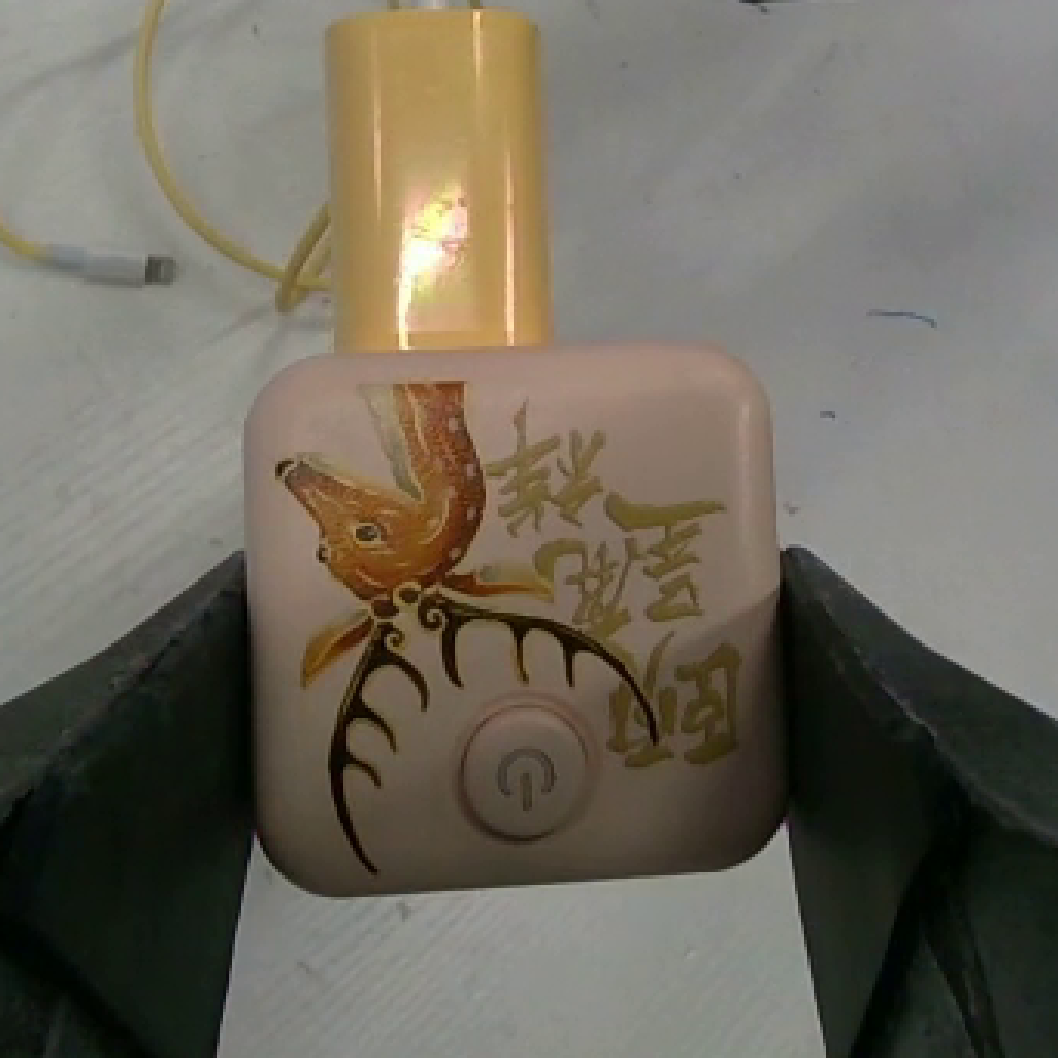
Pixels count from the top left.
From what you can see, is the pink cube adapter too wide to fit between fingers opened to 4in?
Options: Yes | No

No

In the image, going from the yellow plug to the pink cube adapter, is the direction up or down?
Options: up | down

down

